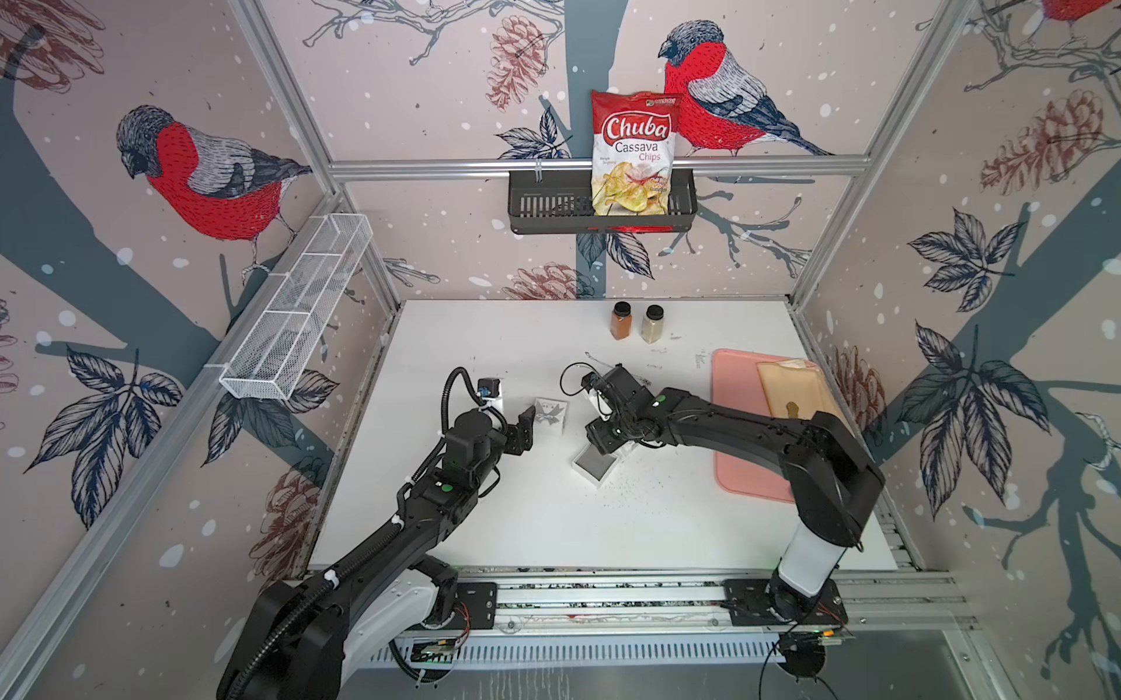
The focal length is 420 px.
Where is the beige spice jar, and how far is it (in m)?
(653, 323), 1.074 m
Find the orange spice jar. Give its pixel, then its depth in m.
(621, 320), 1.080 m
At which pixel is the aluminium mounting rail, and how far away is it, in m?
(530, 604), 0.759 m
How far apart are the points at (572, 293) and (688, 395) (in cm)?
67.7
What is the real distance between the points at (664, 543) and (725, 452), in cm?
35.3
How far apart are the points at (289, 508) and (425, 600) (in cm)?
40.8
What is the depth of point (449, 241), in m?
1.121
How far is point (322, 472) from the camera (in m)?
0.937
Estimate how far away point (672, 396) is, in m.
0.657
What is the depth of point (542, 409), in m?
0.962
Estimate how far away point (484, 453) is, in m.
0.650
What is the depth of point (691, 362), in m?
1.090
